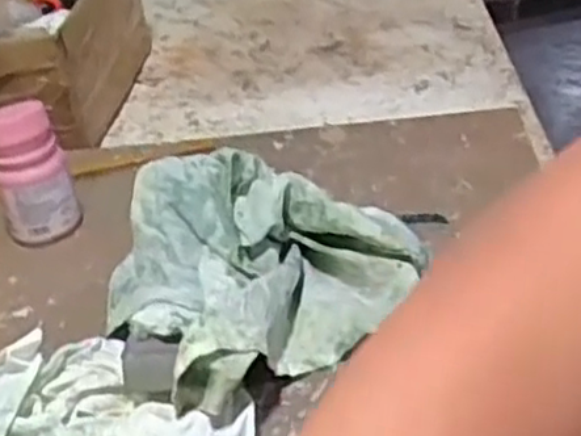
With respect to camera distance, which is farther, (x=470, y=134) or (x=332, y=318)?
(x=470, y=134)

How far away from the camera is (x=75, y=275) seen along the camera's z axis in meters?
0.692

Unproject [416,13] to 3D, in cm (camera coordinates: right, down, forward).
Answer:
(14.6, -23.7, 105.0)

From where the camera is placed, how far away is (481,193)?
2.272 feet

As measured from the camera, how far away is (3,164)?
0.689 metres

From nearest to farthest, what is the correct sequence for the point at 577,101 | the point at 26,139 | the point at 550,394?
the point at 550,394
the point at 26,139
the point at 577,101

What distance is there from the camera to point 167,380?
52.3 centimetres

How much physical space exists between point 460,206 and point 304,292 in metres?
0.152

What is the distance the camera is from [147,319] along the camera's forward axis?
53.9 centimetres

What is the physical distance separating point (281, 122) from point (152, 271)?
0.952ft

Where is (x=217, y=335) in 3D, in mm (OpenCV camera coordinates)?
(-41, 66, 513)

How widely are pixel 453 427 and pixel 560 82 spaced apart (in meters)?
2.675

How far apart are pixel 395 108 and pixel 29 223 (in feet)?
1.177

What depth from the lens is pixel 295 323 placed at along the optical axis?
61.1 centimetres

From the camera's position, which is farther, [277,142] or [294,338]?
[277,142]

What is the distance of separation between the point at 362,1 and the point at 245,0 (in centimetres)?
15.4

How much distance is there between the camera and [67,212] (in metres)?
0.713

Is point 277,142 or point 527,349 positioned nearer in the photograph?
point 527,349

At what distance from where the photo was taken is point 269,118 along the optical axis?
34.72 inches

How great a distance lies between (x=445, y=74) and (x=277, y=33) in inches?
9.16

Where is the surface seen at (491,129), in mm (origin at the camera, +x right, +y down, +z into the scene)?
(173, -76, 779)

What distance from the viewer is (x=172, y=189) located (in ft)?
2.159

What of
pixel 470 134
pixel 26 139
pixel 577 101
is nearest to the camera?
pixel 26 139
